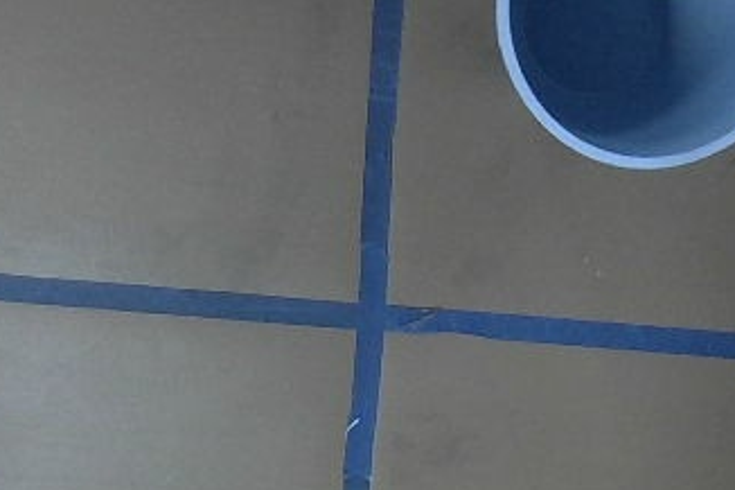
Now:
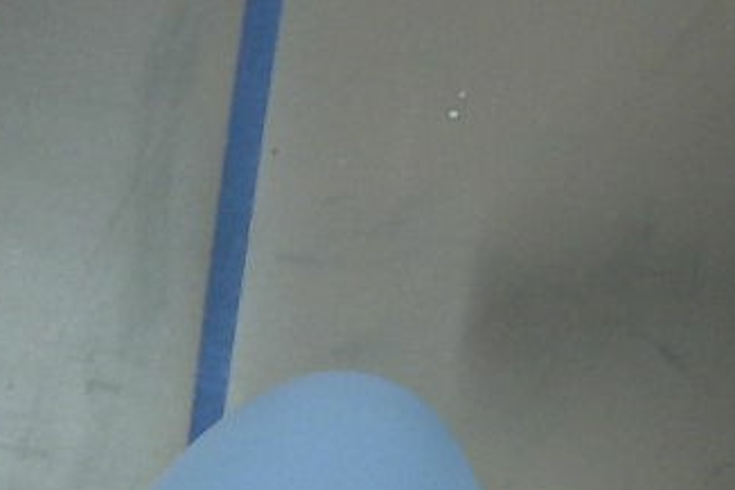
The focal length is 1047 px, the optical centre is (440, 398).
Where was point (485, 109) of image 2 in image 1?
out of view
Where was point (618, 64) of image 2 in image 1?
out of view
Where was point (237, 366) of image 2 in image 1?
[405, 76]
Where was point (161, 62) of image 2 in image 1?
out of view
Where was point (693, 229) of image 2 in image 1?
out of view
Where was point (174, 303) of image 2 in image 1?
[346, 25]
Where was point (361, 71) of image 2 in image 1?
out of view
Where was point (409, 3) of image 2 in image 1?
out of view
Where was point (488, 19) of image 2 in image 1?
out of view
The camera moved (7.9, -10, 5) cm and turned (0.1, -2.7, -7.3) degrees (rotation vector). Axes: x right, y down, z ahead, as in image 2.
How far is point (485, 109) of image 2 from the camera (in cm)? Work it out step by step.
In image 1: out of view, so can't triangulate
Depth by eye ≈ 28.4 cm
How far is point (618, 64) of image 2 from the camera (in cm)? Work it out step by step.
In image 1: out of view, so can't triangulate
Depth by eye ≈ 27.8 cm
